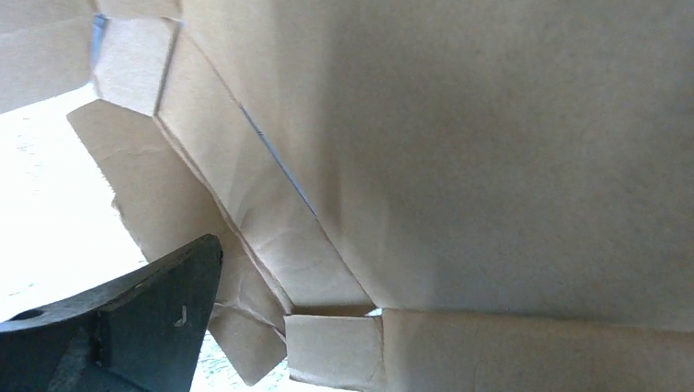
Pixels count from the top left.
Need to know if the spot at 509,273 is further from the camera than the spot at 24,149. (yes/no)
No

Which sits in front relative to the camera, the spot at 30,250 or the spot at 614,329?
The spot at 614,329

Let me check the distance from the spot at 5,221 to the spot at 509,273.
About 21.1 cm

